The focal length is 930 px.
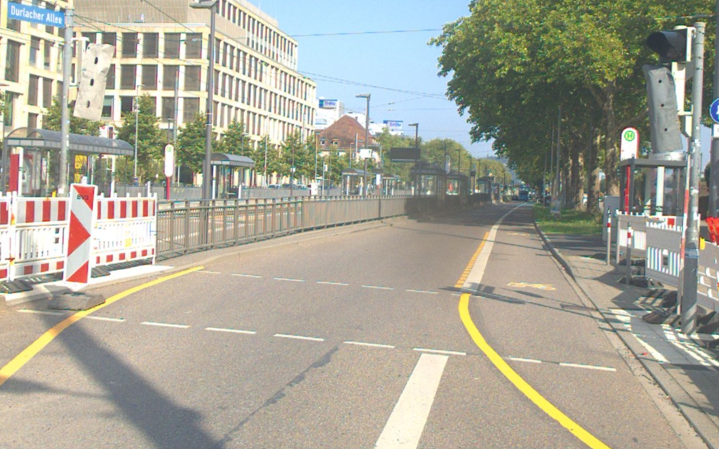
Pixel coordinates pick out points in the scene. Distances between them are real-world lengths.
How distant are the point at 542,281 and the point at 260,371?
11475 millimetres

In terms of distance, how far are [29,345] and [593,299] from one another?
9730mm

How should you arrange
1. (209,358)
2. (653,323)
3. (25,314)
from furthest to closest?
(653,323)
(25,314)
(209,358)

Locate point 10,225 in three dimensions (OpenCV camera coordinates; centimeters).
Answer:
(-406, 1, 1068)

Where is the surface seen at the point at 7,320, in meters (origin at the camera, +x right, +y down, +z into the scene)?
(-3.68, 0.96, 9.66)

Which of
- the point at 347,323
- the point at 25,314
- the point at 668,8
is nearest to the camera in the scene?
the point at 25,314

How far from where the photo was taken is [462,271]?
65.1 feet

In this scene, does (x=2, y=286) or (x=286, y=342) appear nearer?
(x=286, y=342)

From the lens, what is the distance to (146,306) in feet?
37.9

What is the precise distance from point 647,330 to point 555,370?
359cm

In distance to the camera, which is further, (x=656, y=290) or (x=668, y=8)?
(x=668, y=8)

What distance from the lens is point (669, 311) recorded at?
14.0 metres

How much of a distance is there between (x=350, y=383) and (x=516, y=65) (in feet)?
105

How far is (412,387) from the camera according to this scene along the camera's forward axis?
7.72 meters

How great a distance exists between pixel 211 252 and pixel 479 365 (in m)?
9.89

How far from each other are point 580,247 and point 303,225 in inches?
389

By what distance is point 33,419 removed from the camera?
20.2 ft

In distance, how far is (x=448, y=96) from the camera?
5019 cm

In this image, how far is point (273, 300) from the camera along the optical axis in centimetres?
1284

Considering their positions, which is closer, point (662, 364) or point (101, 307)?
point (662, 364)

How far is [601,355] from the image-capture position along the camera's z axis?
10016mm

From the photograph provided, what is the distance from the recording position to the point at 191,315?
10884 mm

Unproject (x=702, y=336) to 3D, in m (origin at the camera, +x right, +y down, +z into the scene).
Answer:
(4.05, 1.25, 11.14)
